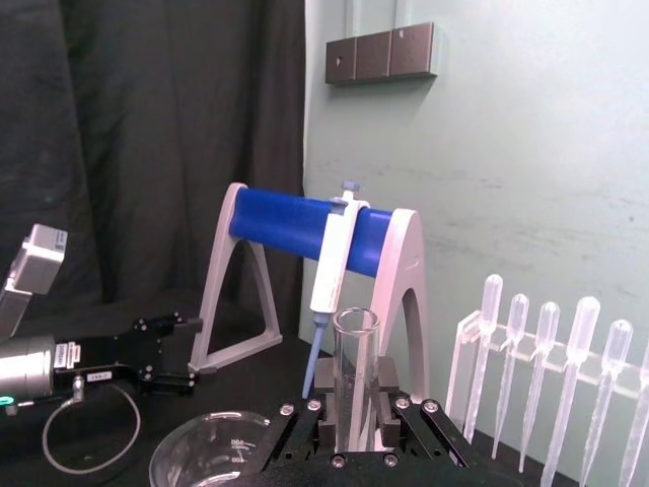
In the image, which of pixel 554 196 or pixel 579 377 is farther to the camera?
pixel 554 196

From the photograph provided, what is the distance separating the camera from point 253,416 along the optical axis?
1.072 ft

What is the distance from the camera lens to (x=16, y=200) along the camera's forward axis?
2.205 ft

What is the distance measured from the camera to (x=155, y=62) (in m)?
0.773

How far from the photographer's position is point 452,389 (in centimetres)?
36.2

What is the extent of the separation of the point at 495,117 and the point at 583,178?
180 millimetres

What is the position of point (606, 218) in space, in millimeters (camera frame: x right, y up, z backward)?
(440, 40, -615)

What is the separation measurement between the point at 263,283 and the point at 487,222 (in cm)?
43.2

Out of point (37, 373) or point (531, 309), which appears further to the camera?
point (531, 309)

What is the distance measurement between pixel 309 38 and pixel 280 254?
21.52 inches

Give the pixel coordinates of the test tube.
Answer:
[358,375]

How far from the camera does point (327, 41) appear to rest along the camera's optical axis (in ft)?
3.066

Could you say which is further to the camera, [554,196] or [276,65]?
[276,65]

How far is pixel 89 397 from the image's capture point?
20.43 inches

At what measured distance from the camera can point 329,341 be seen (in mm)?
1127

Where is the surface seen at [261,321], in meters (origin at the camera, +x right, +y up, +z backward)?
(-0.120, -0.147, -0.769)

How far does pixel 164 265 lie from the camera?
89.9 centimetres

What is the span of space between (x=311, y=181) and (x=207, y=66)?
370 millimetres
